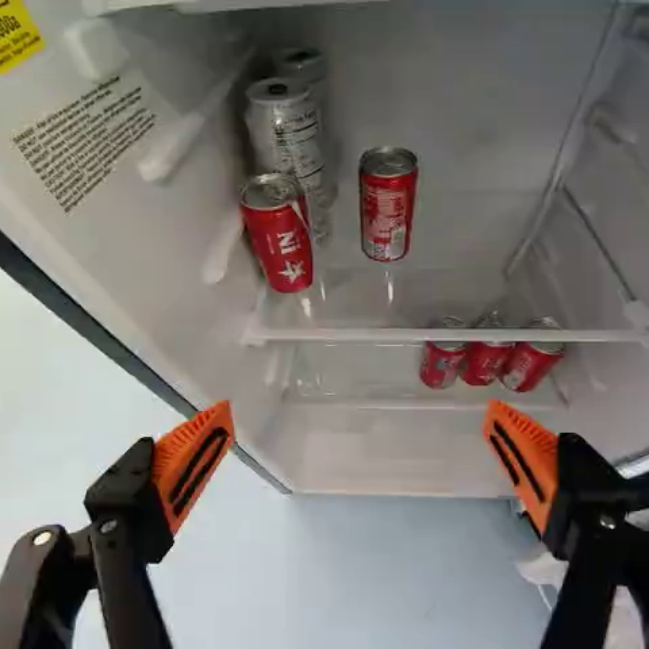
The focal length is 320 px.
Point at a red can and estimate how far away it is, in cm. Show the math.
Position in the image: (388, 210)
Edges: (388, 148), (388, 261)
Size in pixels = 261 − 148 = 113 px
Real size ≈ 11.0 cm
Depth = focal length × real size / size in pixels = 320 × 11.0 / 113 = 31.2 cm
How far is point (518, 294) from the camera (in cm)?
54.0
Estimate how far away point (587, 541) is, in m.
0.10
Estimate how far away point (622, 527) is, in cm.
10.7
